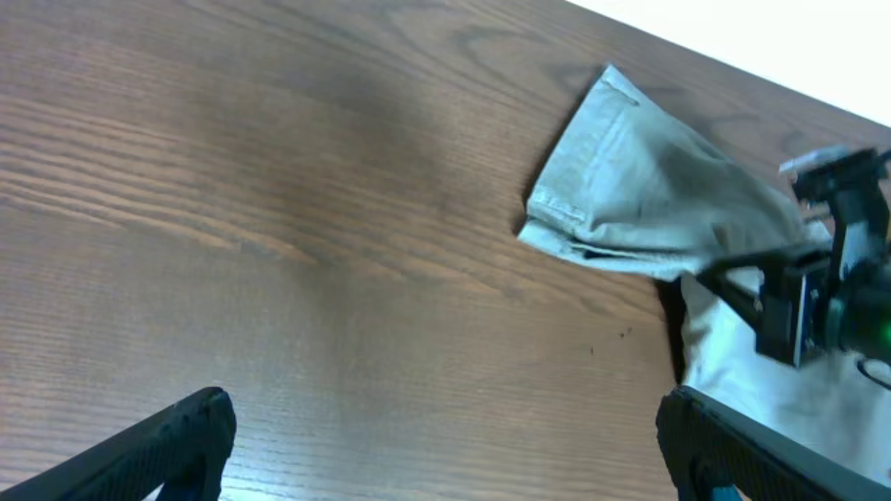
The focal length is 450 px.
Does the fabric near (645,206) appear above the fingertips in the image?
Yes.
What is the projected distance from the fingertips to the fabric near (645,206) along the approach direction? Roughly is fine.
Around 38 centimeters.
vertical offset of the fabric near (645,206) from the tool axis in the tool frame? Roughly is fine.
9 centimeters down.
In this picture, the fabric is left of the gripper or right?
Right.
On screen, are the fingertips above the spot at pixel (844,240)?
No.
